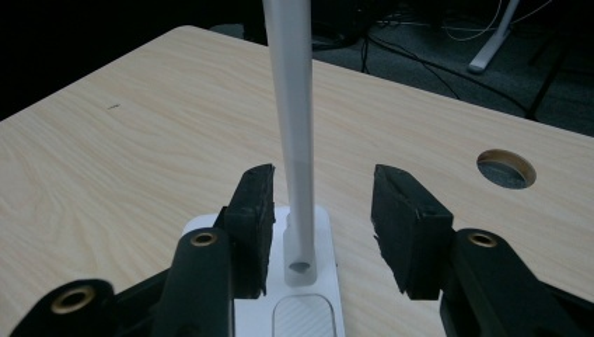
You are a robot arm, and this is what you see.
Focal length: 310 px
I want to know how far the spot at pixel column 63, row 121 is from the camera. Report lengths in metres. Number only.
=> 0.384
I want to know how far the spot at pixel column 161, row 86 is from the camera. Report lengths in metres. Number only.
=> 0.418
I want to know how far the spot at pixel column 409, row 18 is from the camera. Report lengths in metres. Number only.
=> 1.829
